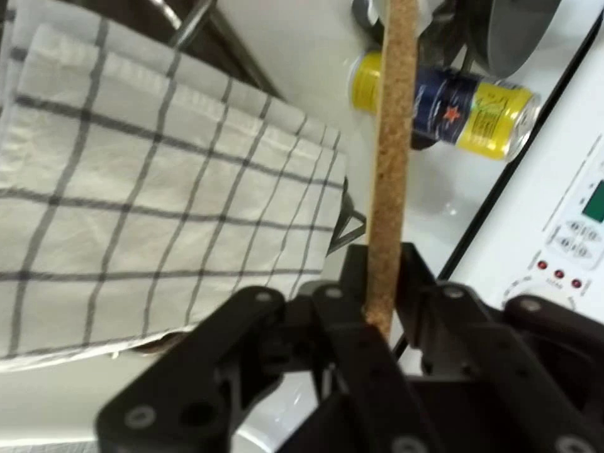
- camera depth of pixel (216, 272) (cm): 30
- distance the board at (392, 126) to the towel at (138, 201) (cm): 14
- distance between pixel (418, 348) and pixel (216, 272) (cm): 19
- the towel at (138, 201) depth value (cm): 23
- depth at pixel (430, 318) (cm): 12
